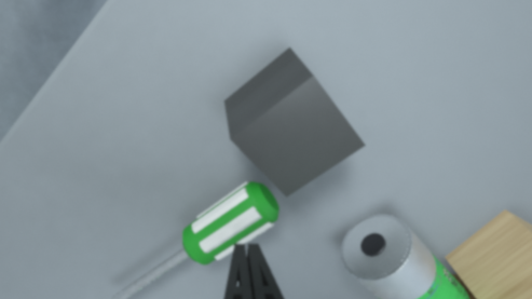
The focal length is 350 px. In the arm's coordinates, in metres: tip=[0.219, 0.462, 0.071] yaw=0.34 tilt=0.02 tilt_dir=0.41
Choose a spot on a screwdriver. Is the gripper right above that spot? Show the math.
Screwdriver: pixel (217, 231)
Spot straight below the gripper: (241, 225)
Offset right in the image ≈ -0.010 m
Offset up in the image ≈ -0.005 m
Image right, in the arm's axes = (cos(yaw), sin(yaw)) = (cos(0.34), sin(0.34)) = (0.943, 0.333)
Image up, in the arm's axes = (-sin(yaw), cos(yaw)) = (-0.333, 0.943)
Move = offset right · image right + offset up · image up = -0.010 · (0.943, 0.333) + (-0.005) · (-0.333, 0.943) = (-0.008, -0.008) m
Goal = tip + move = (0.219, 0.462) + (-0.008, -0.008) = (0.211, 0.454) m
Length of the move = √((-0.008)² + (-0.008)²) = 0.011 m
Lined up (within 0.02 m)? 0.011 < 0.02, so yes
